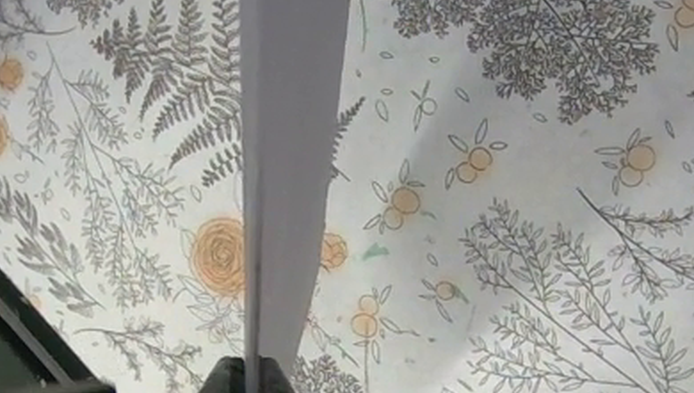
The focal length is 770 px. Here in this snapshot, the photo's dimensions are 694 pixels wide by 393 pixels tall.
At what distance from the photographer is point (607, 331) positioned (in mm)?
320

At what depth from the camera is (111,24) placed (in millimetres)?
404

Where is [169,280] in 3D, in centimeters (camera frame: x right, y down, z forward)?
(-9.4, 4.4, 40.0)

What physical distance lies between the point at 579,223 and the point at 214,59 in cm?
18.6

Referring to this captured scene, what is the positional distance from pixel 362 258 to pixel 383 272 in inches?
0.47

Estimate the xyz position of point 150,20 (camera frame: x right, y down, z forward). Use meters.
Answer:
(-0.101, -0.090, 0.395)

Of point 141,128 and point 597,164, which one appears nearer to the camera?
point 597,164

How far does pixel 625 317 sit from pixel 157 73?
0.814 feet

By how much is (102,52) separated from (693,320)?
30.7cm

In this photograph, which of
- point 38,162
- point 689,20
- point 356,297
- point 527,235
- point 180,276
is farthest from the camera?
point 38,162

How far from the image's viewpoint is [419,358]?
0.350 m

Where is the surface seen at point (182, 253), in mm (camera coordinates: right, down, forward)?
(-86, 30, 395)

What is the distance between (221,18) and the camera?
379mm

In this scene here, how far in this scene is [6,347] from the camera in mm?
446

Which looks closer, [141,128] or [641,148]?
[641,148]

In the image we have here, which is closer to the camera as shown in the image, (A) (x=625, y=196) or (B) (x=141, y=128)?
(A) (x=625, y=196)

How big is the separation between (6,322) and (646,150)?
36.4 cm

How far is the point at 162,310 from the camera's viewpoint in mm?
402

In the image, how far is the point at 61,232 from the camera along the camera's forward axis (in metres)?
0.426

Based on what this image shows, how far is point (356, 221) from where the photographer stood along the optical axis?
35.8 centimetres

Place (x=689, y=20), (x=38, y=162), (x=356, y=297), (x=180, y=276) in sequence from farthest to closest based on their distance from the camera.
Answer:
(x=38, y=162)
(x=180, y=276)
(x=356, y=297)
(x=689, y=20)

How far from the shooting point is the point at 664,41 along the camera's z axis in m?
0.308

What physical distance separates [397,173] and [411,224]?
2.4 centimetres
